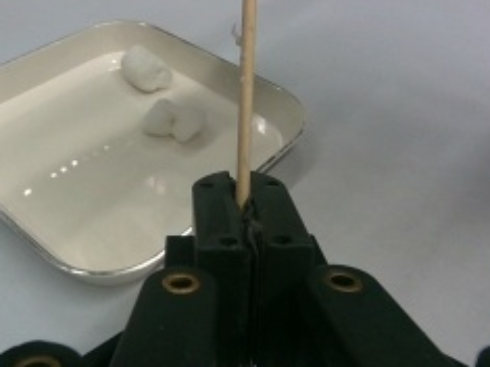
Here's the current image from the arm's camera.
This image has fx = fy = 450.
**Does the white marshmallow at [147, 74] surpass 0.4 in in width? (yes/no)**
Yes.

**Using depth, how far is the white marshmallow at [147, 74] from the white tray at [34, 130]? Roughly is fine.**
3 in.

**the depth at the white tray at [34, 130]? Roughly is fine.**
9 in.

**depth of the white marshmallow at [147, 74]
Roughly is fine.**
10 in.

